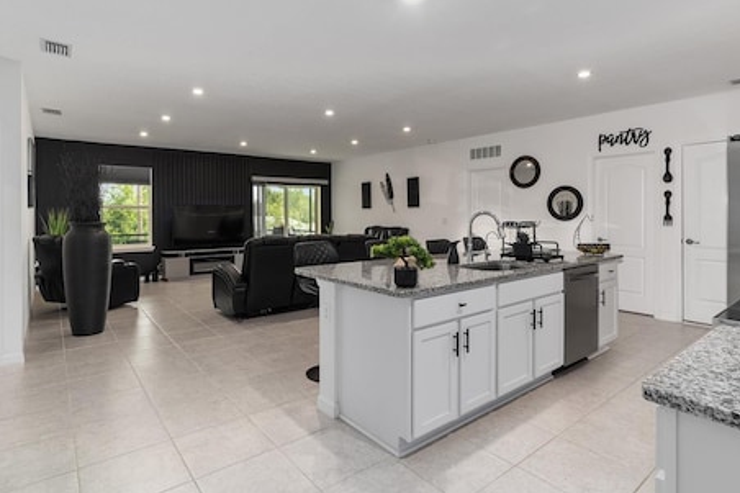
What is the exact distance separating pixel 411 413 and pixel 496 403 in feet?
2.95

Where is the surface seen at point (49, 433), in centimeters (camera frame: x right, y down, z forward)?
(-188, 108, 254)

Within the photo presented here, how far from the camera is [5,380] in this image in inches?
129

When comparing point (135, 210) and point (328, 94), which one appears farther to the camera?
point (135, 210)

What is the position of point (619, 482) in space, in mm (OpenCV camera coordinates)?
(1189, 1116, 2208)

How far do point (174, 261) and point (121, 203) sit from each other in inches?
58.5

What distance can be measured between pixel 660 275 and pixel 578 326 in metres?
2.56

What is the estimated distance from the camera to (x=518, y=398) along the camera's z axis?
3.10 metres

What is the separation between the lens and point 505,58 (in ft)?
11.6

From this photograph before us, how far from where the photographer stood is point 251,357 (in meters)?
3.85

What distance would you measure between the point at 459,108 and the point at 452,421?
3.93m

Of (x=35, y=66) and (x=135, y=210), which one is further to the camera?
(x=135, y=210)

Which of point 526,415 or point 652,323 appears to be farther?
point 652,323

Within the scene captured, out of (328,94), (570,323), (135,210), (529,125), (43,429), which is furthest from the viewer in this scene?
(135,210)

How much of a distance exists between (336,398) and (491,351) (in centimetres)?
102

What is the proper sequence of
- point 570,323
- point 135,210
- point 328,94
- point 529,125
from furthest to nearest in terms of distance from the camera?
point 135,210 > point 529,125 > point 328,94 > point 570,323

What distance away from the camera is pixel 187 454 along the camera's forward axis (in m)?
2.36

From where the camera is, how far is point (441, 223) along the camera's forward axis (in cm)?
808

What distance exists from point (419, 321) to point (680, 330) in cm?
408

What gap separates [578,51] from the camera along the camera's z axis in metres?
3.41

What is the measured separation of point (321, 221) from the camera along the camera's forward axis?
10739 millimetres

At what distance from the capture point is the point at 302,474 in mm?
2217

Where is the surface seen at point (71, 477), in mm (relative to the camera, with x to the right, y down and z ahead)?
(-1465, 1120, 2145)
